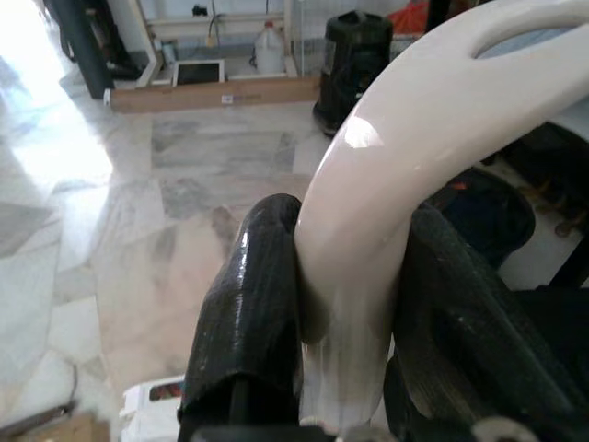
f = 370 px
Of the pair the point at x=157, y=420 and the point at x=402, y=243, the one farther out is the point at x=157, y=420.
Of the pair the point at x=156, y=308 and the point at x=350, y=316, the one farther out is the point at x=156, y=308.
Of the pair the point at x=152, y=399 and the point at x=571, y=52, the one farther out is the point at x=152, y=399.
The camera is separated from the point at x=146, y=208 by 46.7 inches.
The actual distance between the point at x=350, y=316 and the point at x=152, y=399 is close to 31.2 inches.
